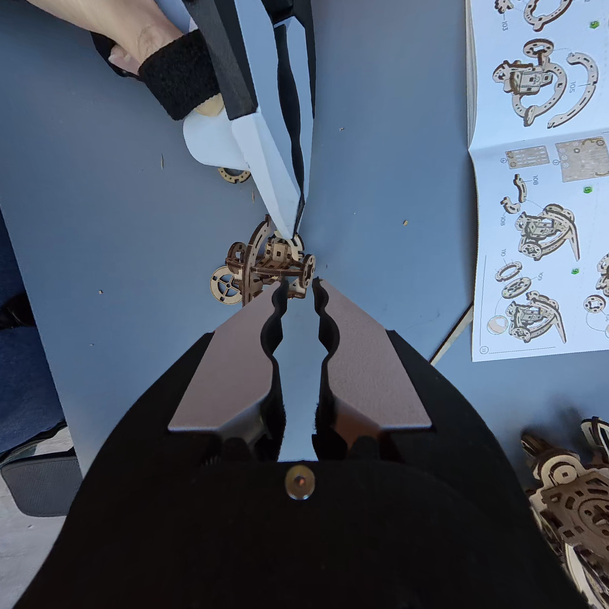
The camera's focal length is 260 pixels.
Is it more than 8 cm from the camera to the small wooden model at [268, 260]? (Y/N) Y
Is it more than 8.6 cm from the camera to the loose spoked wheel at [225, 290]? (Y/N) Y
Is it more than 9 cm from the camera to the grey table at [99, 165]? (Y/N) Y
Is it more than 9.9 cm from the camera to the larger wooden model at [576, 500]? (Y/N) Y
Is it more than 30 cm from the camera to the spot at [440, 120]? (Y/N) N
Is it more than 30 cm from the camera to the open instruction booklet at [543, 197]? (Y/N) N
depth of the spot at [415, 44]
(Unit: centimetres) approx. 16.3 cm
